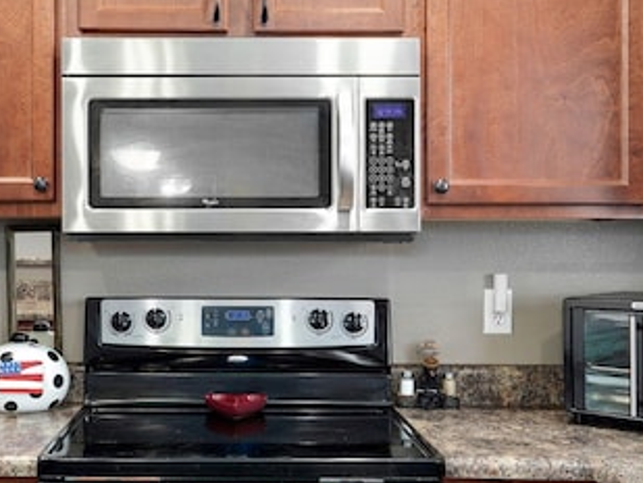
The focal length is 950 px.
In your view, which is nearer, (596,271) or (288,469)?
(288,469)

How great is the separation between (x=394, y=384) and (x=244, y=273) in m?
0.50

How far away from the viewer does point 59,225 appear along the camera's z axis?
2.47 m

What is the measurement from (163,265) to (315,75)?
0.69 metres

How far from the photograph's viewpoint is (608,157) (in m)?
2.29

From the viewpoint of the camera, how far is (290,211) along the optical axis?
2.19 meters

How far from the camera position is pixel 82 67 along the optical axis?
2.14 m

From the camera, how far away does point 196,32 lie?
220 centimetres

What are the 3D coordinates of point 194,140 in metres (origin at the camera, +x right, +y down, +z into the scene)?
(-0.29, -0.23, 2.17)

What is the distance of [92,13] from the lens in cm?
217

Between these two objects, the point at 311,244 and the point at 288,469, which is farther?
the point at 311,244

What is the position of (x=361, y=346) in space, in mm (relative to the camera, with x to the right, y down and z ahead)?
(100, 272, 2482)

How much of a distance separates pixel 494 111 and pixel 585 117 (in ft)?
0.70

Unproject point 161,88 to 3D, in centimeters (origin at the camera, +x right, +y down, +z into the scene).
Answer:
(-37, -35, 216)

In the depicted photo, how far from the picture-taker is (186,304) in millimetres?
2449

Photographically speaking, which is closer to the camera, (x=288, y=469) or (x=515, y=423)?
(x=288, y=469)

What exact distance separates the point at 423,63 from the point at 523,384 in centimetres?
91

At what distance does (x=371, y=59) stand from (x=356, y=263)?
61 cm

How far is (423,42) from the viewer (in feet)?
7.40

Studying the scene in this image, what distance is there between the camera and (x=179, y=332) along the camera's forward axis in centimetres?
244

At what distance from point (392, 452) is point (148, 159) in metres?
0.85
